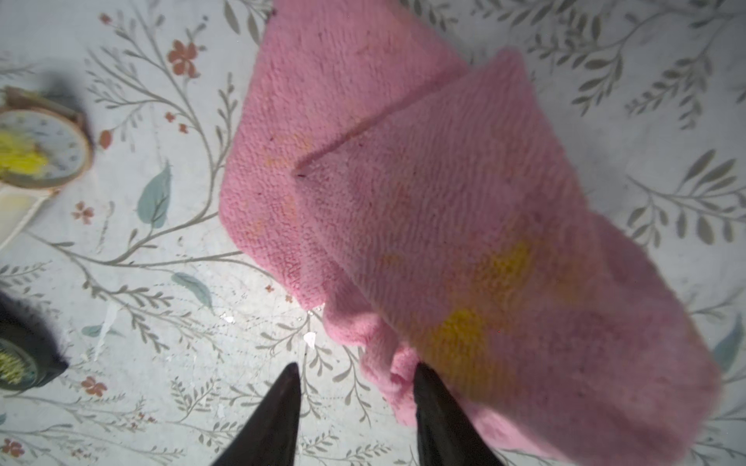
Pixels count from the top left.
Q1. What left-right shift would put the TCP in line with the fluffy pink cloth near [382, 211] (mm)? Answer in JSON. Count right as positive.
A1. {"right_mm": 6}

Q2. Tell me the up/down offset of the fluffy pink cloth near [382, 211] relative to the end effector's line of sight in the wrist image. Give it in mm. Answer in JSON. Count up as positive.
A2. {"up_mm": 55}

